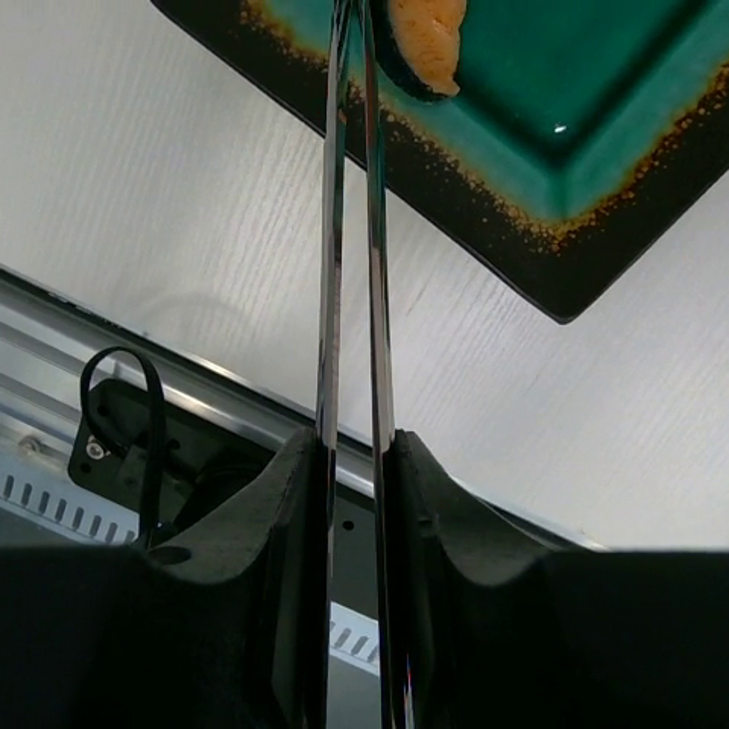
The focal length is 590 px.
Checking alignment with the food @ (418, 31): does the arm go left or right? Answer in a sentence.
To line up with the food @ (418, 31), the gripper must shift right.
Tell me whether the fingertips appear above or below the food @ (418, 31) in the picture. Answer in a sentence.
The fingertips appear below the food @ (418, 31) in the picture.
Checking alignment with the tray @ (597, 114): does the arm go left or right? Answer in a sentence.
To line up with the tray @ (597, 114), the gripper must shift right.
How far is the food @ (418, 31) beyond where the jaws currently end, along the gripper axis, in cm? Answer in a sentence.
Along the tool axis, the food @ (418, 31) sits beyond the tool tip by 14.2 centimeters.
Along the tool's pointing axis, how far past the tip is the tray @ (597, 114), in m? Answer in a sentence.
Only counting the approach direction, the tray @ (597, 114) is forward of the fingertip plane by 0.135 meters.
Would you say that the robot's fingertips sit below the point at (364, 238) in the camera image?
Yes.
